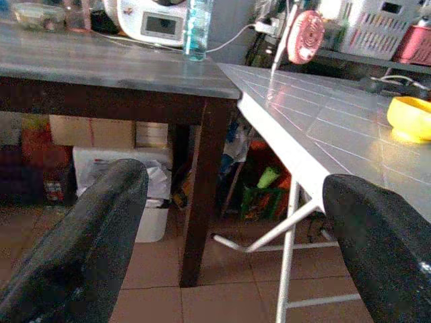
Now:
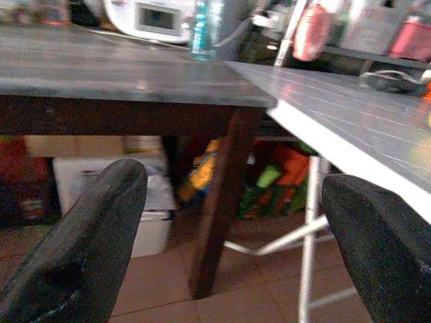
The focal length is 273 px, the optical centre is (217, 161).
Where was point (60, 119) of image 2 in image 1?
[54, 101]
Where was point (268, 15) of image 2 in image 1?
[270, 22]
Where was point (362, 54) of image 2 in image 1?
[366, 59]
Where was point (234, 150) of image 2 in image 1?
[208, 139]
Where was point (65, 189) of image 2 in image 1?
[81, 175]
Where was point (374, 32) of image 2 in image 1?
[377, 37]
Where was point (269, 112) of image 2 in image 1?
[238, 105]
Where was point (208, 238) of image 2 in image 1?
[191, 224]
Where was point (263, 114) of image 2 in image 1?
[234, 106]
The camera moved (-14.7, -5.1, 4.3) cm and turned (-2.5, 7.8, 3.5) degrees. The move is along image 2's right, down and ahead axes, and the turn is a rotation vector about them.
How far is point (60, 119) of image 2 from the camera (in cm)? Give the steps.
In image 1: (54, 101)
Lens distortion: small
Without the rotation = (54, 101) rotated by (2.5, -7.8, -3.5) degrees = (-8, 94)
Parallax in x = -8 − 60 = -68 px
Pixels from centre = -8 − 217 = -225 px
Depth = (focal length × move right − pixels from centre × move ahead) ÷ parallax = (273 × (-14.7) − (-225) × 4.3) ÷ (-68) = (-4013.1 − (-967.5)) ÷ (-68) = -3045.6 ÷ (-68) = 44.8 cm
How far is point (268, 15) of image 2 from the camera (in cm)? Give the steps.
In image 1: (270, 22)
Lens distortion: small
Without the rotation = (270, 22) rotated by (2.5, -7.8, -3.5) degrees = (224, 7)
Parallax in x = 224 − 268 = -44 px
Pixels from centre = 224 − 217 = 7 px
Depth = (focal length × move right − pixels from centre × move ahead) ÷ parallax = (273 × (-14.7) − 7 × 4.3) ÷ (-44) = (-4013.1 − 30.1) ÷ (-44) = -4043.2 ÷ (-44) = 91.9 cm
